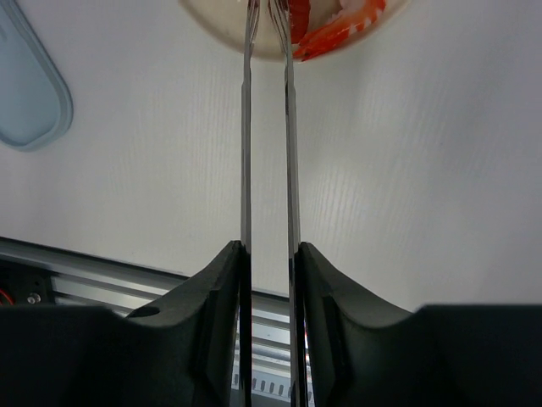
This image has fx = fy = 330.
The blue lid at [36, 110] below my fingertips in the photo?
No.
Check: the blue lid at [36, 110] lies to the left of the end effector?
Yes
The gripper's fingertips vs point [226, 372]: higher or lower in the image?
In the image, the gripper's fingertips appear higher than point [226, 372].
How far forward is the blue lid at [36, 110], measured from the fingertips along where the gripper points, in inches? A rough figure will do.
The blue lid at [36, 110]: 7 in.
